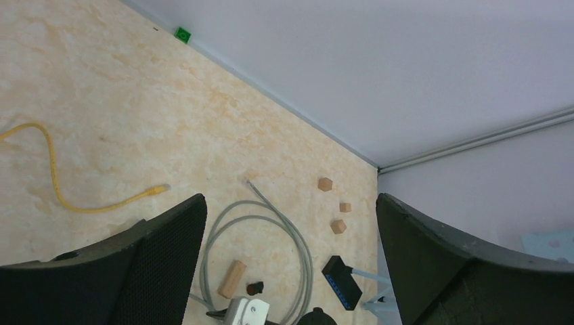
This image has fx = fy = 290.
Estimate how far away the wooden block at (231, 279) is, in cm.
57.2
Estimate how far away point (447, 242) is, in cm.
8.6
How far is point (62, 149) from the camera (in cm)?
48.9
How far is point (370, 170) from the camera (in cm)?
111.0
